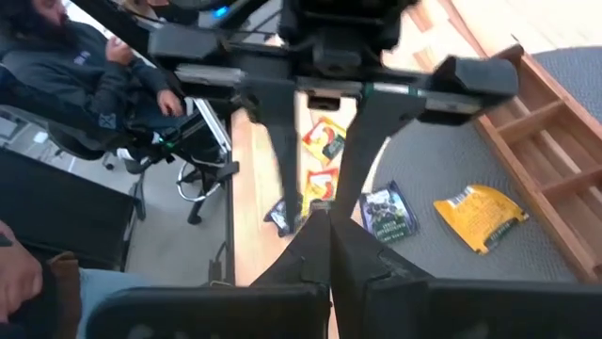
Looking at the spot at pixel column 395, row 60 and the spot at pixel column 400, row 248, the camera sits closer to the spot at pixel column 400, row 248.
Measured in 3D, the distance from the spot at pixel column 395, row 60 to the spot at pixel column 132, row 320 is 0.56 meters.
The picture puts the spot at pixel column 61, row 23 at a depth of 1.19 meters.
Taking depth into account, the spot at pixel column 122, row 86 and the spot at pixel column 61, row 23 are 0.30 meters apart.
In camera coordinates, the spot at pixel column 567, row 32 has a depth of 0.38 meters.
The z-distance from the camera to the spot at pixel column 122, row 86 is 1.33 meters.
